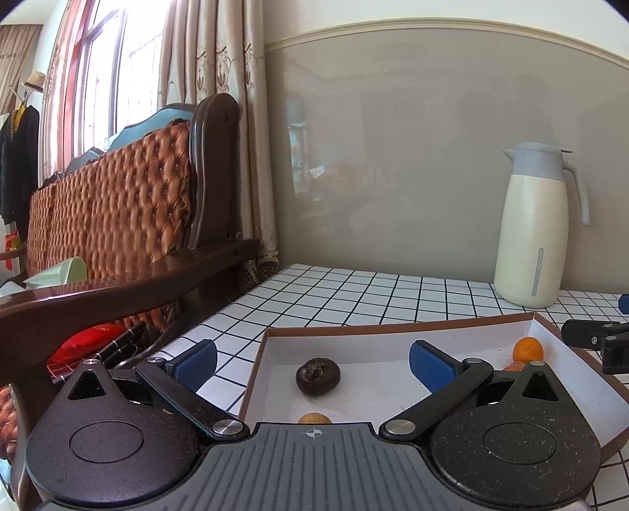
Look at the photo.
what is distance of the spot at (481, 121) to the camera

458 mm from the camera.

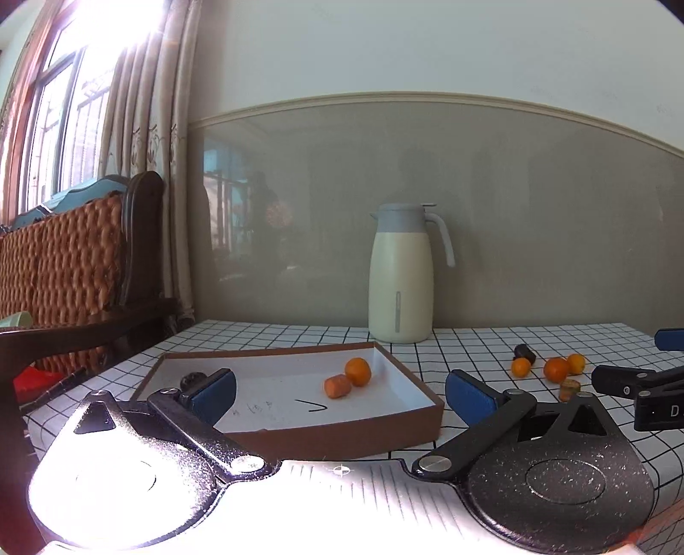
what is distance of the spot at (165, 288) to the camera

769 mm from the camera.

